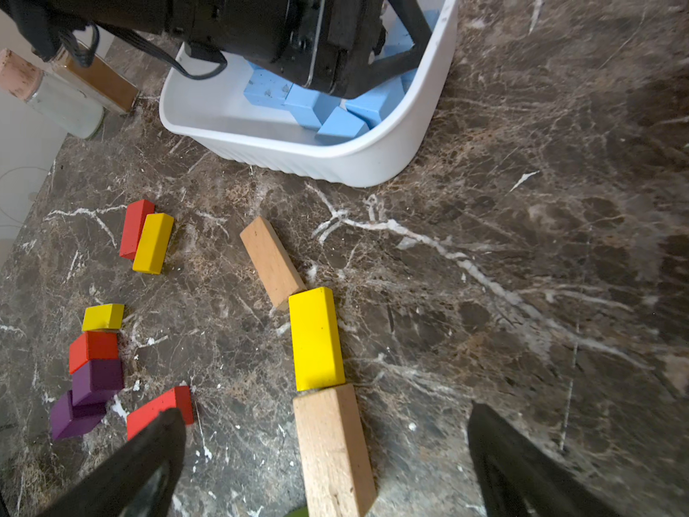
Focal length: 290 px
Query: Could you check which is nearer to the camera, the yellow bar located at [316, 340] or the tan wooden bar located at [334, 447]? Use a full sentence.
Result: Comparing the yellow bar located at [316, 340] and the tan wooden bar located at [334, 447], the smaller distance from the camera belongs to the tan wooden bar.
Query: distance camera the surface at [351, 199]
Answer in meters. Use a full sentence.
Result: The estimated depth of the surface at [351, 199] from the camera is 0.228 m.
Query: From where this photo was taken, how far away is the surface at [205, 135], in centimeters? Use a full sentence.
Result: The camera is separated from the surface at [205, 135] by 21.4 cm.
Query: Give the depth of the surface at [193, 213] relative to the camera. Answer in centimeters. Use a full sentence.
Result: The surface at [193, 213] has a depth from the camera of 29.6 cm.
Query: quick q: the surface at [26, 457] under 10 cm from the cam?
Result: no
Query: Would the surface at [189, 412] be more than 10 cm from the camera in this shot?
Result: yes
